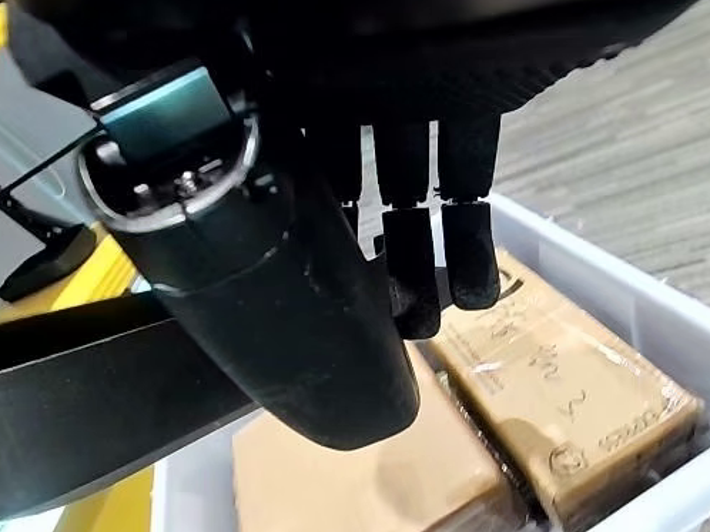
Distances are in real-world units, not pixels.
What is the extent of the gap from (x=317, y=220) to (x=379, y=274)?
0.024 meters

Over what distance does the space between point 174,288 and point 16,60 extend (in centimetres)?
3.5

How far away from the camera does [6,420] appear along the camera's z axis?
0.316 feet

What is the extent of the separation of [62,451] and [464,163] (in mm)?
123

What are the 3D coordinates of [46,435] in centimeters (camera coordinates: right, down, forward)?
(-7.3, 4.0, 10.0)

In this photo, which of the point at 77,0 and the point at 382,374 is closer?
the point at 77,0

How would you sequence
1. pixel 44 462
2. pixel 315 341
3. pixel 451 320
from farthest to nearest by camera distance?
pixel 451 320 > pixel 44 462 > pixel 315 341

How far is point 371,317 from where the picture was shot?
0.078 meters

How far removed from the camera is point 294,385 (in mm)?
77

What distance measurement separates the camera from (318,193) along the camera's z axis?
66 millimetres

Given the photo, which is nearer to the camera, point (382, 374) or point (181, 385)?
point (382, 374)

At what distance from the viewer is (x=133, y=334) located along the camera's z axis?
0.102 metres

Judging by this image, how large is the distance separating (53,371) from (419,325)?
89 mm

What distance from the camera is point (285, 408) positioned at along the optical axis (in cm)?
8.2

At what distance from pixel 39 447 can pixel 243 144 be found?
94mm

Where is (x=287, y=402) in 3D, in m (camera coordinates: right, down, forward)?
(-0.013, 0.026, 0.080)

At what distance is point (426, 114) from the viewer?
75 mm

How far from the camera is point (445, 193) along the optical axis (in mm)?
120

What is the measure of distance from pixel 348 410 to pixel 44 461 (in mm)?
77

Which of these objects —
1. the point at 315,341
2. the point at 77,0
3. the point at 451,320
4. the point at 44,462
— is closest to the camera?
the point at 77,0

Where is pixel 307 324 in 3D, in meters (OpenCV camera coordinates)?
(-0.008, 0.010, 0.070)

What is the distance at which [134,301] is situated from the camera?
0.580 ft

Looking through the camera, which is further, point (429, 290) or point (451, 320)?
point (451, 320)
